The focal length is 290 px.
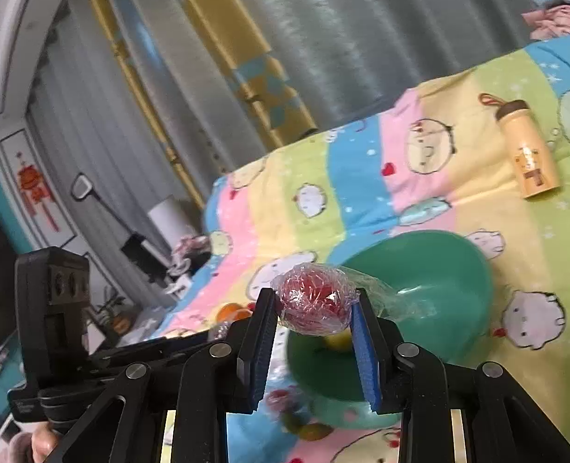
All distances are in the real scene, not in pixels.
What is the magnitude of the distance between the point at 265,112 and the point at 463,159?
0.78 meters

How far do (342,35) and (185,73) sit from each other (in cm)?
68.6

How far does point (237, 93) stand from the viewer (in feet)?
3.47

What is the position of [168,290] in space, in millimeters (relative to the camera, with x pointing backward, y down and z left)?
(-915, 201, 401)

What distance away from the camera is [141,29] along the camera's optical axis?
982mm

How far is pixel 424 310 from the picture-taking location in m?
0.29

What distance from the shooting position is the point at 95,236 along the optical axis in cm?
209.9

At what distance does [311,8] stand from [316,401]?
1.04 m

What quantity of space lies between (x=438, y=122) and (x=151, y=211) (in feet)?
4.23

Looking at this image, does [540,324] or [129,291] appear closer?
[540,324]

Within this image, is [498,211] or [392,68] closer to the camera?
[498,211]

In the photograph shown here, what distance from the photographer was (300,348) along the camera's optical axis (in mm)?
278

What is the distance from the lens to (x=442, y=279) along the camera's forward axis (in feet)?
0.93

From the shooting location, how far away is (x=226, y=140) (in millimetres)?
1166

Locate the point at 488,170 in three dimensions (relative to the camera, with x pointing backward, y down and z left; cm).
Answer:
(-37.8, -10.0, -33.5)

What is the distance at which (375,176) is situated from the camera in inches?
19.90

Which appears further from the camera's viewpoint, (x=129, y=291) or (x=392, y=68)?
(x=129, y=291)

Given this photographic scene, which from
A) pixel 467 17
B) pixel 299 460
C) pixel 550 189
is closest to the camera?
pixel 299 460

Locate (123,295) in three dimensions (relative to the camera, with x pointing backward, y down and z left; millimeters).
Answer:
(-2351, 606, 1529)

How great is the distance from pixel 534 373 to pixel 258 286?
0.52 meters

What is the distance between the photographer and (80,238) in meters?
2.18

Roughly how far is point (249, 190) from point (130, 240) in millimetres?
1069

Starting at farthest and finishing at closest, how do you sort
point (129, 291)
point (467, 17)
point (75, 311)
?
point (129, 291) > point (467, 17) > point (75, 311)
